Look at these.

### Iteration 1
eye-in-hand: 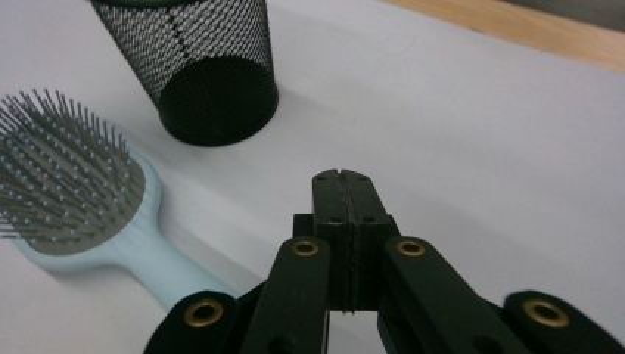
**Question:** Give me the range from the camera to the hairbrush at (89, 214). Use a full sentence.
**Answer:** Relative to the camera, the hairbrush at (89, 214) sits at a depth of 160 mm.


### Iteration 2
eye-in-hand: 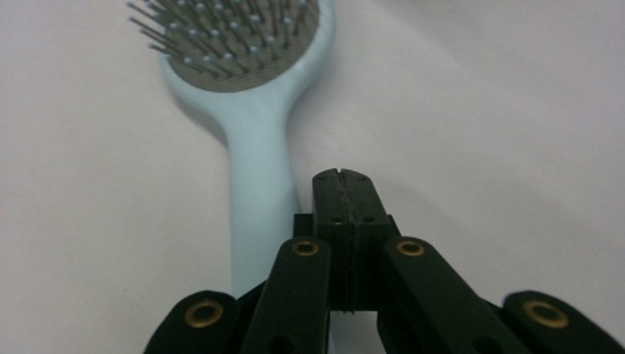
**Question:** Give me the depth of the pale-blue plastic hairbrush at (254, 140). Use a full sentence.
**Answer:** The distance between the lens and the pale-blue plastic hairbrush at (254, 140) is 96 mm.


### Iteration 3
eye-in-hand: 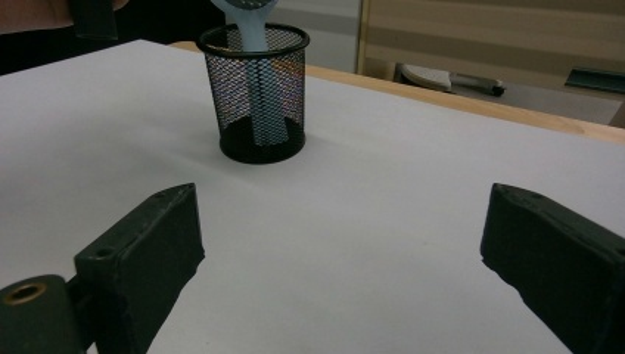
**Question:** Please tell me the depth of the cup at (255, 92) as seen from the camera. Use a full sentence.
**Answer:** Along the camera's viewing axis, the cup at (255, 92) is 245 mm out.

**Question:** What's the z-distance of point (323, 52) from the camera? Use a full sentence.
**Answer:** The range from the camera to point (323, 52) is 1541 mm.

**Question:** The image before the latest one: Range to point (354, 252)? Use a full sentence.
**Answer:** Point (354, 252) has a depth from the camera of 77 mm.

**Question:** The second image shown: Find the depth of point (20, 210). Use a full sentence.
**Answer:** The distance from the camera to point (20, 210) is 116 mm.

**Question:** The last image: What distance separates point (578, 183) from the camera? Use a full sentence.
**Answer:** By my estimate, point (578, 183) is 266 mm from the camera.

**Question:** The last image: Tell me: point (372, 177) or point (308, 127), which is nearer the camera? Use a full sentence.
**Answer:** Of point (372, 177) and point (308, 127), the shallower in depth is point (372, 177).

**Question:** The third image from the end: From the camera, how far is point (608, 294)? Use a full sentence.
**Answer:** The distance from the camera to point (608, 294) is 156 mm.

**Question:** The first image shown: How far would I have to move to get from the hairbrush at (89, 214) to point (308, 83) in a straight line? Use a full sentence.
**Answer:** The actual distance between the hairbrush at (89, 214) and point (308, 83) is close to 159 mm.

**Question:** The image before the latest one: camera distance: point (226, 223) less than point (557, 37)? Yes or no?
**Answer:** yes

